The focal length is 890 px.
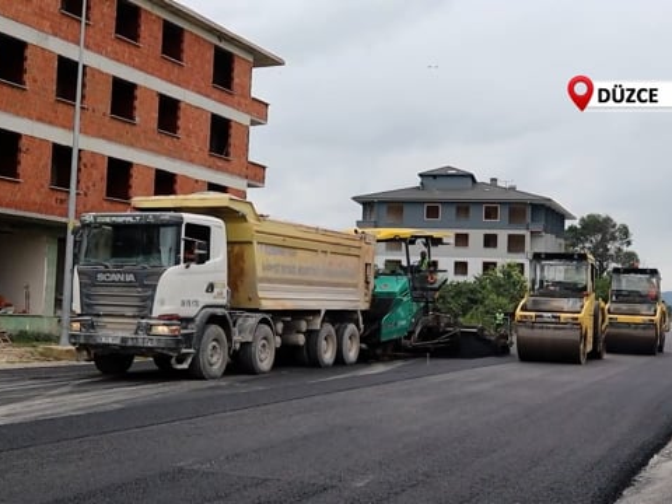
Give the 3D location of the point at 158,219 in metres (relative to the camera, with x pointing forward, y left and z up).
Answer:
(14.59, 2.90, 0.54)

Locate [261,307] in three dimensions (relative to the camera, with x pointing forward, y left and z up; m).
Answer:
(16.56, 1.39, -1.03)

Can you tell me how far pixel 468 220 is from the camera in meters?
68.9

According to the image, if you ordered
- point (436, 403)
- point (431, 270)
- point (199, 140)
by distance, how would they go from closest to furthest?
point (436, 403) → point (431, 270) → point (199, 140)

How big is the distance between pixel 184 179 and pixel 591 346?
16.9 meters

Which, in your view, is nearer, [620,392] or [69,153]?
[620,392]

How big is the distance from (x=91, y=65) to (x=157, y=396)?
734 inches

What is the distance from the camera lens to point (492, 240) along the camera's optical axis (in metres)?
68.5

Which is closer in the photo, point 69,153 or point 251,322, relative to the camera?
point 251,322

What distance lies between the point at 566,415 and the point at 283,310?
6.99m

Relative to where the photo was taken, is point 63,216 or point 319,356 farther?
point 63,216

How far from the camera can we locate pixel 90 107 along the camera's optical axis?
28.6 m

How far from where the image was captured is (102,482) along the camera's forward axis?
278 inches

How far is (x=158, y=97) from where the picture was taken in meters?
32.0

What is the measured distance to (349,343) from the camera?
65.3 ft

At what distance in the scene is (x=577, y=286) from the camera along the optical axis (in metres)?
22.6

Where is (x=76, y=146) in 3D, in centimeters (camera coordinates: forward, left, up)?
(2291, 670, 273)

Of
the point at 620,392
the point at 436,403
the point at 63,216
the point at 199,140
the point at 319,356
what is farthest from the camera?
the point at 199,140

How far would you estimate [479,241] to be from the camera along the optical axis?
6856 centimetres

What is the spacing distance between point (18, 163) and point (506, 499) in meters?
22.5

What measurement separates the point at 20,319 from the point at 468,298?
22831mm

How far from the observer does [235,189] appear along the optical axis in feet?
120

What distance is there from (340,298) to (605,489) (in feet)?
40.3
